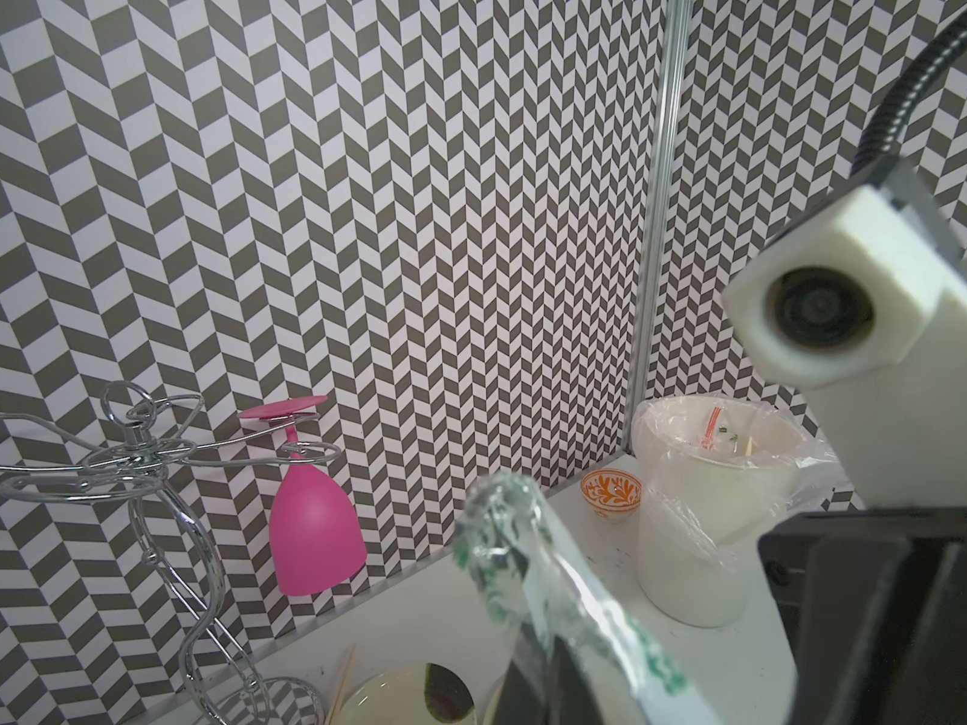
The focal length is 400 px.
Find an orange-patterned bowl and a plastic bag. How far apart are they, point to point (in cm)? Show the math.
Orange-patterned bowl: pixel (609, 487), depth ≈ 72.3 cm
Plastic bag: pixel (734, 464), depth ≈ 42.1 cm
Difference in the image plane ≈ 11.2 cm
Depth difference = 72.3 - 42.1 = 30.2 cm
Distance = sqrt(difference in the image plane^2 + depth difference^2) = sqrt(11.2^2 + 30.2^2) = 32.2 cm
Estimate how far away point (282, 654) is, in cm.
50.8
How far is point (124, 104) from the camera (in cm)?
32.0
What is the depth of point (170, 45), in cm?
32.7
